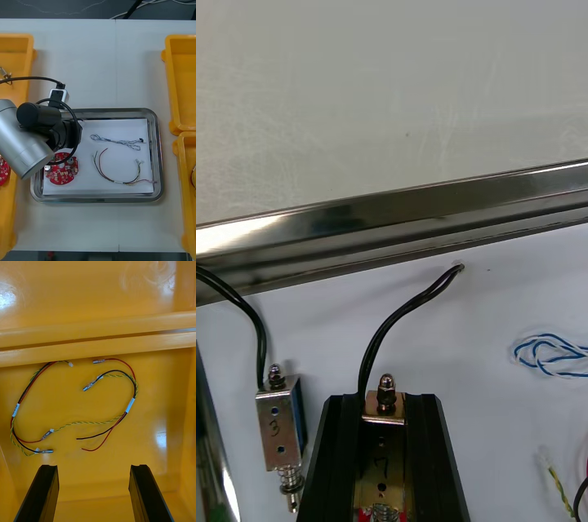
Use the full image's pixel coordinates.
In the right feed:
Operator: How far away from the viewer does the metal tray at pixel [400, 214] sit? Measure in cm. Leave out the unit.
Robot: 11.0
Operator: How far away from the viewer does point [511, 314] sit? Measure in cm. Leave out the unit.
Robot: 14.7
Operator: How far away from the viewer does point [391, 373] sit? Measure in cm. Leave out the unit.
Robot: 13.9
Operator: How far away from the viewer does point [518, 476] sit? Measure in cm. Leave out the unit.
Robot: 14.8
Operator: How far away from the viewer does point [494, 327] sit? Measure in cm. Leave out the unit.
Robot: 14.6
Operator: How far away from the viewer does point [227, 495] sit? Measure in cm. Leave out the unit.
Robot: 12.8
